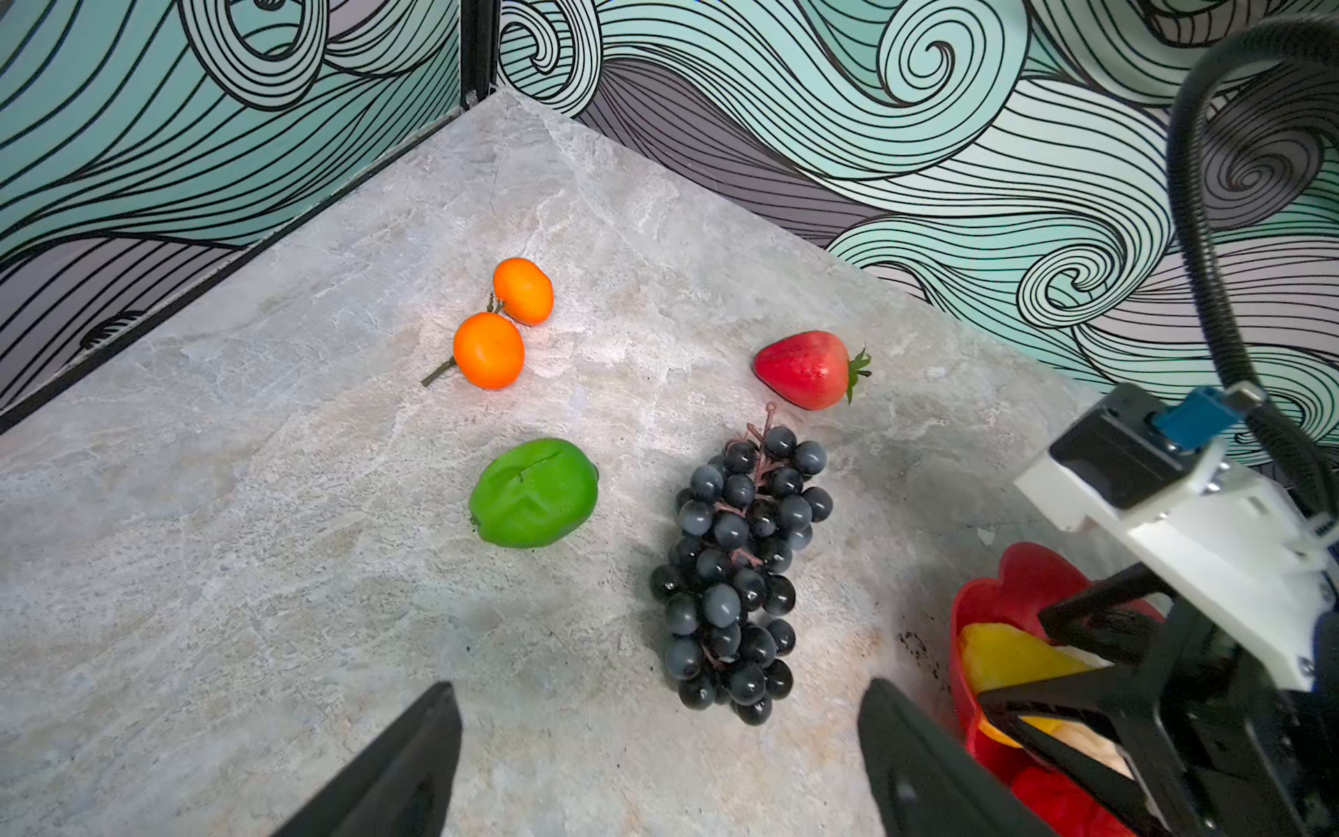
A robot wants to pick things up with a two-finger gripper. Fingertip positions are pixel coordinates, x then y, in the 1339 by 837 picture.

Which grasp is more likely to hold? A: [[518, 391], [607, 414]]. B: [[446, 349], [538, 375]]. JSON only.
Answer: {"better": "B", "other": "finger_hits_object"}

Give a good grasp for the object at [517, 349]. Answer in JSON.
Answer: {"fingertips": [[437, 367], [539, 373]]}

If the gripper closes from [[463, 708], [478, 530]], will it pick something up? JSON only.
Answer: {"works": false, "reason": "finger_hits_object"}

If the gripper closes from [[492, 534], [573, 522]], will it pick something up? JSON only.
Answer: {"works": false, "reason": "too_narrow"}

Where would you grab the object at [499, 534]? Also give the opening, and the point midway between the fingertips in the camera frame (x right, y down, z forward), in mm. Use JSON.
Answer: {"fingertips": [[517, 435], [584, 577]], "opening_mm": 88, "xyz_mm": [-62, 39, 258]}

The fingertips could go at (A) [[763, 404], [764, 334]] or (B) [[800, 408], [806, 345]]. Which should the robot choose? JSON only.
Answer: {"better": "B", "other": "slips"}

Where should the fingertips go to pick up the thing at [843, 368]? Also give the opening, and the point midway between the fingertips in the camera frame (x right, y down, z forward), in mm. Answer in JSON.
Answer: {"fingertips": [[780, 334], [845, 421]], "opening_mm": 88, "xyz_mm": [122, -39, 382]}

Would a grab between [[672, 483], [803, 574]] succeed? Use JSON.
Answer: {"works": true}

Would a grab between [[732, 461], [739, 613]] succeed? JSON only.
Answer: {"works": false, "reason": "too_narrow"}

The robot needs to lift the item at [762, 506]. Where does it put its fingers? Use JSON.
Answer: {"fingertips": [[666, 501], [796, 580]]}

